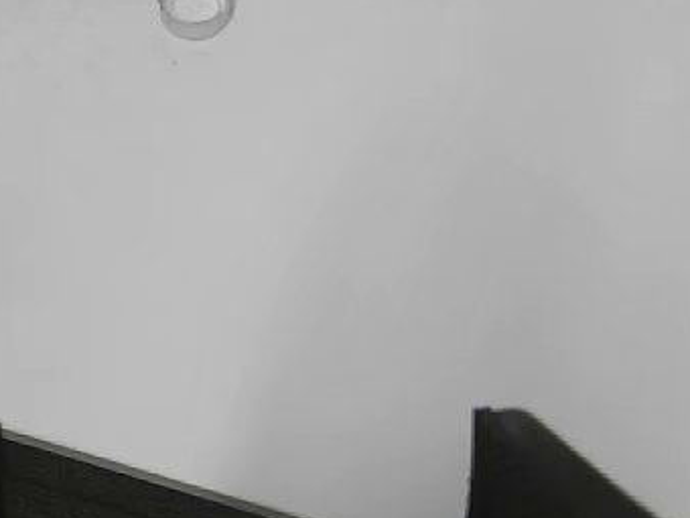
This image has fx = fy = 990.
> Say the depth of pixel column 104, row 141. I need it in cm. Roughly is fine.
I'd estimate 38 centimeters.
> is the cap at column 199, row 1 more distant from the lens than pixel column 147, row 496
No.
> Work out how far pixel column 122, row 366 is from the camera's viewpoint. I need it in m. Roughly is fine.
Close to 0.34 meters.
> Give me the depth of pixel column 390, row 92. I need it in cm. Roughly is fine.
I'd estimate 40 centimeters.
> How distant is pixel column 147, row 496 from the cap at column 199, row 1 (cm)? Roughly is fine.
73 centimeters or so.
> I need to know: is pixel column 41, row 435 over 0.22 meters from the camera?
Yes.
